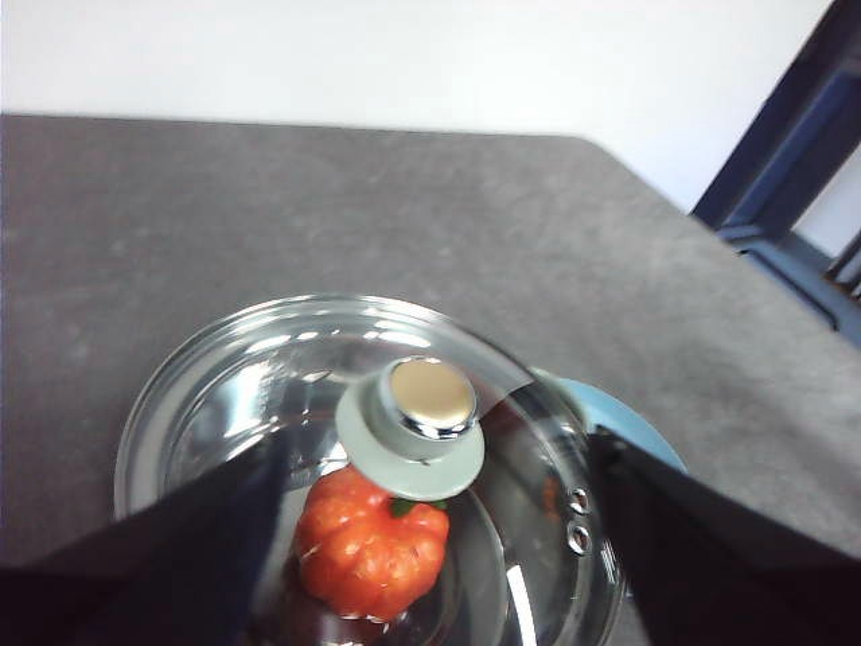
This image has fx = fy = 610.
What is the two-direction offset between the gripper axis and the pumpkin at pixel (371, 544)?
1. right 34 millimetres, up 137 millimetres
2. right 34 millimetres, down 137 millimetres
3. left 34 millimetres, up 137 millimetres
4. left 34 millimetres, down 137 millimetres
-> 4
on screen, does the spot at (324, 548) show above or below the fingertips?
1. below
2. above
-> 1
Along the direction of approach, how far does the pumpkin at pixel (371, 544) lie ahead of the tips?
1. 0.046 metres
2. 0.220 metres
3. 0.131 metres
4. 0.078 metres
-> 3
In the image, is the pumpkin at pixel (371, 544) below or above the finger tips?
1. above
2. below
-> 2
